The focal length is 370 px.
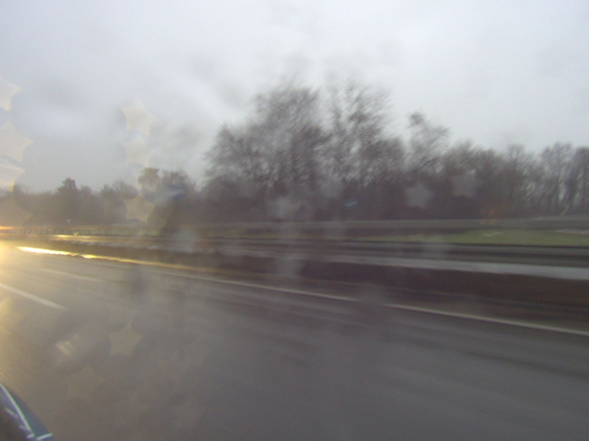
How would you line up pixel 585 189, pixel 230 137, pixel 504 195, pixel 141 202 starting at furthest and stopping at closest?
pixel 141 202 → pixel 504 195 → pixel 585 189 → pixel 230 137

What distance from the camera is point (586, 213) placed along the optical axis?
245 inches

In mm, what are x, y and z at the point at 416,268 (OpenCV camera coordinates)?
(2981, 1142, 8949)

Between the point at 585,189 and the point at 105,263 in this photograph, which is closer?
the point at 585,189

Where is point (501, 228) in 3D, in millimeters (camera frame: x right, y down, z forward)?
(4048, 151, 7109)

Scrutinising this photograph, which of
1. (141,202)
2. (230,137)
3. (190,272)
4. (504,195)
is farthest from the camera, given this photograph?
(141,202)

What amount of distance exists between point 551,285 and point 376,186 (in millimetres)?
50633

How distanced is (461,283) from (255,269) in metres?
5.24

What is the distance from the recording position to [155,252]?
16.5m

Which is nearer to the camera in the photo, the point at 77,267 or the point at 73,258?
the point at 77,267

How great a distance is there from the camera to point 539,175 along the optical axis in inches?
271

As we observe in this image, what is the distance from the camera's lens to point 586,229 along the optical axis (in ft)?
20.5

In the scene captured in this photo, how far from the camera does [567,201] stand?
252 inches

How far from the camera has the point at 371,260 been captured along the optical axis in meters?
9.74

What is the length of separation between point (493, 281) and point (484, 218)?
48.4 inches

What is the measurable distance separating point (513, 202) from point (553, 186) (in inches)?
27.1

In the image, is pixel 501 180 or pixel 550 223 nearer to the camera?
pixel 550 223

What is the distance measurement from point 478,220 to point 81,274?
11.1m

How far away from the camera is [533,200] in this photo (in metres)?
6.79

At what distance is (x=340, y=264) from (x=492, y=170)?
471 centimetres

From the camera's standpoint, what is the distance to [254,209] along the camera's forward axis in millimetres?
48670

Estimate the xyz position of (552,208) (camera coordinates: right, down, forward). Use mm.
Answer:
(4758, -222, 6678)

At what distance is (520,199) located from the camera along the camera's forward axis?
691 centimetres
